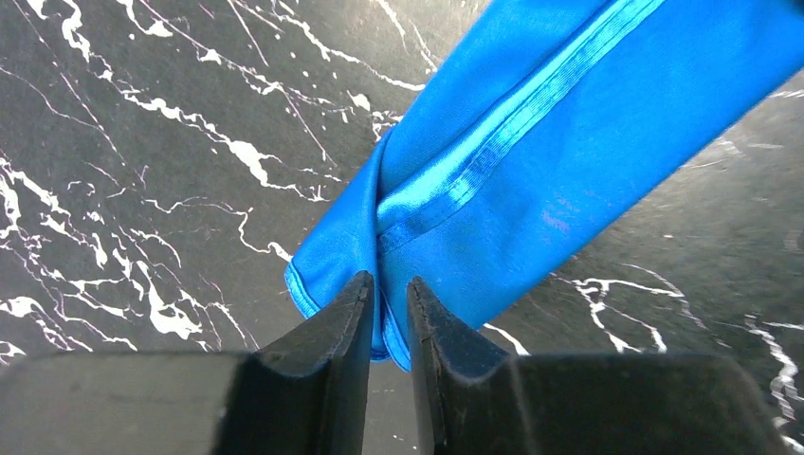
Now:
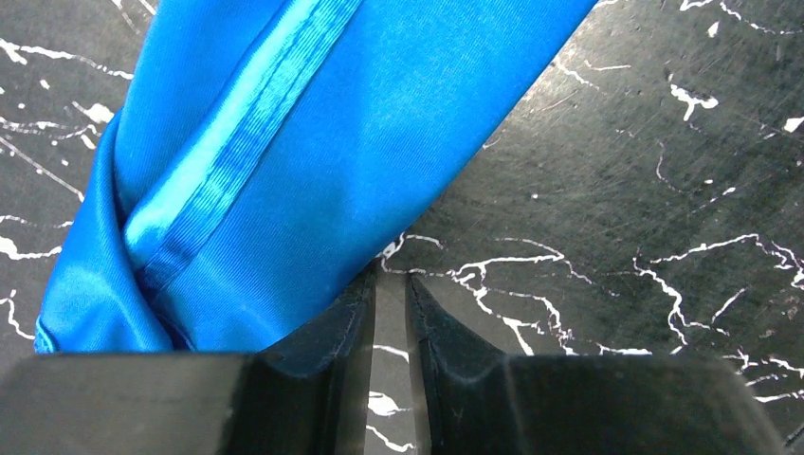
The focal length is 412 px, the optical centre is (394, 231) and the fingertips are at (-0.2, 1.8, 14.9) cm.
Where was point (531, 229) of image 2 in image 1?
[657, 263]
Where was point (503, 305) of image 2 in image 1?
[615, 324]
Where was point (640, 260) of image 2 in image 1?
[755, 318]
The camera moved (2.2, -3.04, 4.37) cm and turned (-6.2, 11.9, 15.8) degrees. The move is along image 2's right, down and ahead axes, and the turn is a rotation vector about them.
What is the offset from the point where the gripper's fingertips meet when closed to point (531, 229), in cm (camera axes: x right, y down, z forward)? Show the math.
Same point in image 1: (657, 263)
Lens distortion: small
Without the rotation = (657, 263) rotated by (6.2, -11.9, -15.8) degrees = (544, 163)
Parallax in y = 163 − 229 = -66 px
Pixels from centre = 163 − 231 = -68 px
Depth = (focal length × move down − pixels from centre × move ahead) / parallax = (412 × (-3.04) − (-68) × 4.37) / (-66) = (-1252.48 − (-297.16)) / (-66) = -955.32 / (-66) = 14.5 cm
Right of the camera = (x − centre x) × depth / focal length = (531 − 394) × 14.5 / 412 = 4.8 cm
Down from the camera = (y − centre y) × depth / focal length = (229 − 231) × 14.5 / 412 = -0.1 cm
From the fingertips = (right, down, depth) − fingertips = (4.8, -0.1, 14.5) − (-0.2, 1.8, 14.9) = (5.0, -1.9, -0.4) cm
Between the fingers? no
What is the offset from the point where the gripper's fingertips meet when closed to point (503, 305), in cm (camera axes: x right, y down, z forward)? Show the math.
Same point in image 1: (615, 324)
Lens distortion: small
Without the rotation = (615, 324) rotated by (6.2, -11.9, -15.8) degrees = (523, 226)
Parallax in y = 226 − 305 = -79 px
Pixels from centre = 226 − 231 = -5 px
Depth = (focal length × move down − pixels from centre × move ahead) / parallax = (412 × (-3.04) − (-5) × 4.37) / (-79) = (-1252.48 − (-21.85)) / (-79) = -1230.63 / (-79) = 15.6 cm
Right of the camera = (x − centre x) × depth / focal length = (503 − 394) × 15.6 / 412 = 4.1 cm
Down from the camera = (y − centre y) × depth / focal length = (305 − 231) × 15.6 / 412 = 2.8 cm
From the fingertips = (right, down, depth) − fingertips = (4.1, 2.8, 15.6) − (-0.2, 1.8, 14.9) = (4.3, 1.0, 0.7) cm
Between the fingers? maybe
